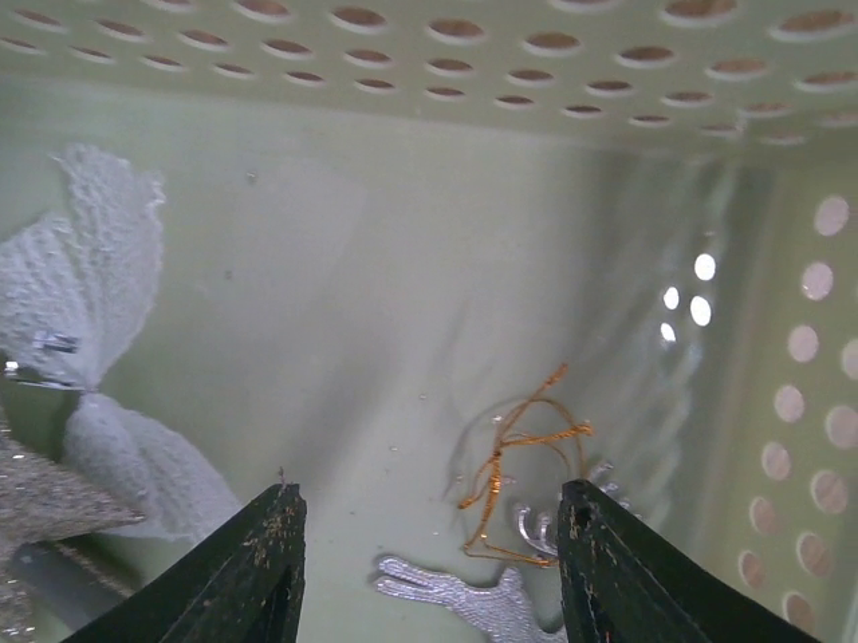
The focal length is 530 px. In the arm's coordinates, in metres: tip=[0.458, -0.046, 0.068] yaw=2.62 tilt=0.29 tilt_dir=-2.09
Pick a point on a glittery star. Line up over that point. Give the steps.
Glittery star: pixel (48, 503)
Going straight down, the gripper lands at: (431, 424)
Offset right in the picture ≈ -0.095 m
Offset up in the picture ≈ -0.013 m
Picture right, in the arm's axes = (cos(yaw), sin(yaw)) = (cos(2.62), sin(2.62)) = (-0.867, 0.498)
Picture up, in the arm's axes = (-sin(yaw), cos(yaw)) = (-0.498, -0.867)
Move = offset right × picture right + offset up × picture up = -0.095 × (-0.867, 0.498) + (-0.013) × (-0.498, -0.867) = (0.089, -0.036) m
New position = tip + move = (0.458, -0.046) + (0.089, -0.036) = (0.547, -0.082) m
Length of the move = √(0.089² + (-0.036)²) = 0.096 m
Lined up before the move (within 0.02 m)? 0.096 ≥ 0.02, so no
